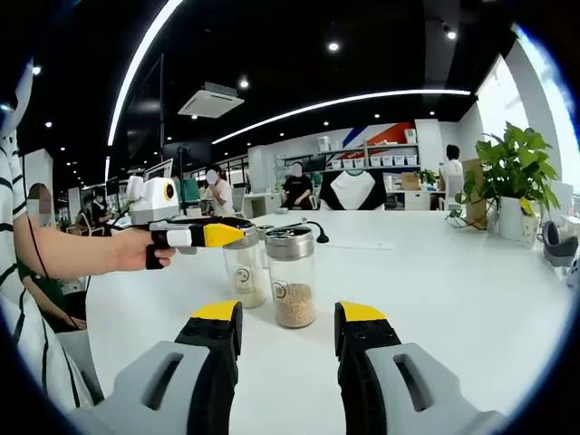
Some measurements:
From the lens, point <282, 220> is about 95.4 cm away.
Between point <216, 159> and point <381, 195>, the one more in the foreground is point <381, 195>.
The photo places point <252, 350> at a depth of 17.4 cm.
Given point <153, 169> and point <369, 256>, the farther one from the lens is point <153, 169>.
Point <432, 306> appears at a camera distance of 18.7 cm.
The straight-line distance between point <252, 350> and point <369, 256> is 33.0 cm.
